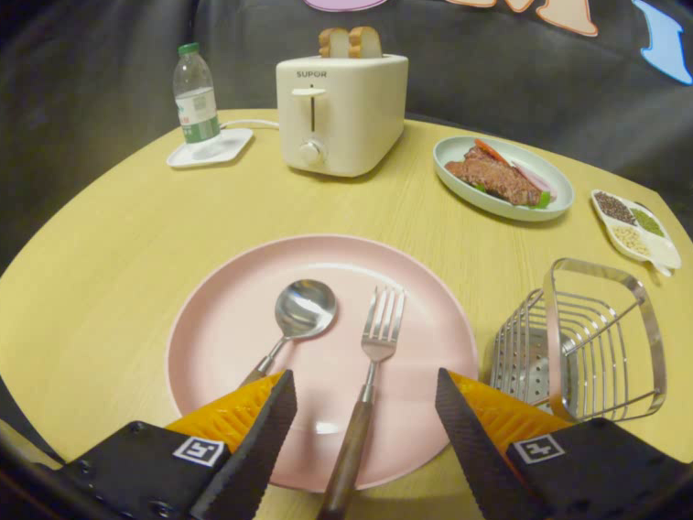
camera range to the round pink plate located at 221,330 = 21.0 cm.
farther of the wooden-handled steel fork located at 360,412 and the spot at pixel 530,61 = The spot at pixel 530,61.
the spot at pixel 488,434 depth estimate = 7.7 cm.
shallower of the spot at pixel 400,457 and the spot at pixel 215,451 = The spot at pixel 215,451.
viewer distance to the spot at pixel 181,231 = 30.7 cm.
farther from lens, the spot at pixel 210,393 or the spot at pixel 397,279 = The spot at pixel 397,279.
